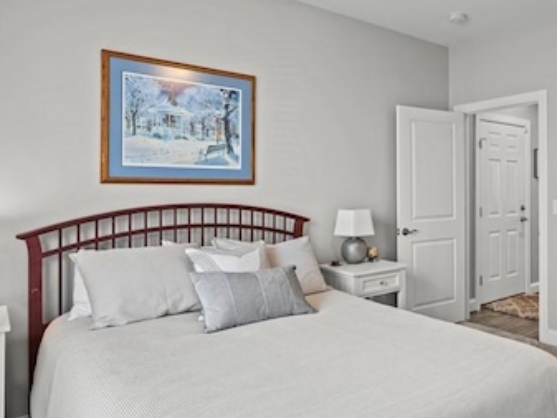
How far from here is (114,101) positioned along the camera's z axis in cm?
319

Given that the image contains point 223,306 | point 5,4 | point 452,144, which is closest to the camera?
point 223,306

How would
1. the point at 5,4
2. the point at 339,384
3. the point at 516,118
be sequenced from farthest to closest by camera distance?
1. the point at 516,118
2. the point at 5,4
3. the point at 339,384

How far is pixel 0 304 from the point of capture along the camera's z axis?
114 inches

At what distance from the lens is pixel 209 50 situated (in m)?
3.49

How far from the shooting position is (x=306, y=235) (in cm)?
384

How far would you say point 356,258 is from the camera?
384cm

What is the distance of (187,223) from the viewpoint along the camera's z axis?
133 inches

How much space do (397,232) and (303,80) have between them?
5.01ft

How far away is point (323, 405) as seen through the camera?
1458 millimetres

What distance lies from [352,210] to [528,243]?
3161 millimetres

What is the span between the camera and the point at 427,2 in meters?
3.68

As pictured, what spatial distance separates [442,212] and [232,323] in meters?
2.72

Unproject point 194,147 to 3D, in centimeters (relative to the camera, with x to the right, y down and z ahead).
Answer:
(-52, -39, 340)

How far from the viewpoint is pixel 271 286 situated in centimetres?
259

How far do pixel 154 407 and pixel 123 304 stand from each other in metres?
1.08

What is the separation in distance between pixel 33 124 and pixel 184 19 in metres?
1.13

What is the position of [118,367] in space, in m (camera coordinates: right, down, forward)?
(-0.56, 0.58, 1.91)

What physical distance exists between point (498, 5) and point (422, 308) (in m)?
2.60

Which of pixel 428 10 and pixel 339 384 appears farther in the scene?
pixel 428 10

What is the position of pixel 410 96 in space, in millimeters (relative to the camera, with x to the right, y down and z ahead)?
(1249, -1053, 4471)

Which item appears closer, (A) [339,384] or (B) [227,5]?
(A) [339,384]
